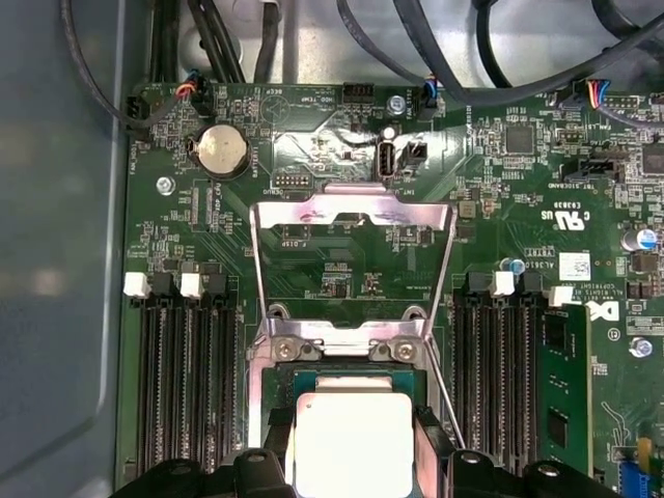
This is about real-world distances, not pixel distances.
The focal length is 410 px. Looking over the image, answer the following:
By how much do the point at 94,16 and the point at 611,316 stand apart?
0.230 m

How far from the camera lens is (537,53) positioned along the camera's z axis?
0.188 m

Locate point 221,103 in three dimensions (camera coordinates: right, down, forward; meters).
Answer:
(-0.045, -0.063, 0.171)

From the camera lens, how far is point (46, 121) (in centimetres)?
12.2

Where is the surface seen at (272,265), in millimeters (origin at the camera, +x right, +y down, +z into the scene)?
(-23, 5, 167)

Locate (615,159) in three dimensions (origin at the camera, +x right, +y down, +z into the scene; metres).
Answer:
(0.119, -0.039, 0.169)

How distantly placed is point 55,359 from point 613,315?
0.207 m

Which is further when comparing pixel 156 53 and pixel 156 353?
pixel 156 53

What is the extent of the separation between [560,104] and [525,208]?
4.6 cm

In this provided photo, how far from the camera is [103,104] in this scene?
0.142 meters

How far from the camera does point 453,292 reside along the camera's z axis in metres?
0.166

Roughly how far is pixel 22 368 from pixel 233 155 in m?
0.099

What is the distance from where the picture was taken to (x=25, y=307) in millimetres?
115

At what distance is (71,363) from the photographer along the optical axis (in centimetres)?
13.7

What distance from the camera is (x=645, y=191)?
170mm

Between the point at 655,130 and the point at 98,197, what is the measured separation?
0.744 ft

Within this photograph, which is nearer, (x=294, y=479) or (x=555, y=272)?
(x=294, y=479)

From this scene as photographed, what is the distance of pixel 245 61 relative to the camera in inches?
7.43

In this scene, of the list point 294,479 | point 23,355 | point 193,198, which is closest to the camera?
point 23,355

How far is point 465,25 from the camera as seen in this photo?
0.187 meters

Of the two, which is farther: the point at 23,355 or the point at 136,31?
the point at 136,31

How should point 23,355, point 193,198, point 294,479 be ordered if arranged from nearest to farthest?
point 23,355 < point 294,479 < point 193,198

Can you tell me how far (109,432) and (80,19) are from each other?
0.151 m
